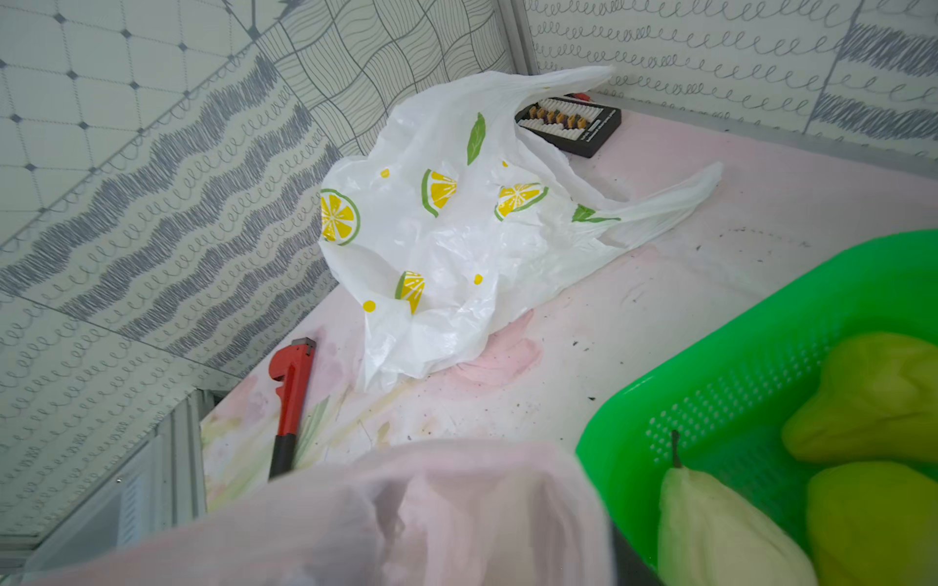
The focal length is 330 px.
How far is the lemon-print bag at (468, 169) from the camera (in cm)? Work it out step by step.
Physical size ≈ 28.0 cm
Opposite edges: (418, 94), (553, 296)
Size in pixels = √((553 - 418)² + (296 - 94)²) = 243 px
Depth = focal length × physical size / size in pixels = 330 × 28.0 / 243 = 38.0 cm
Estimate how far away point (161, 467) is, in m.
0.450
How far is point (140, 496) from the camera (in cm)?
43.5
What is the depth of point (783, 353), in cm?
19.1
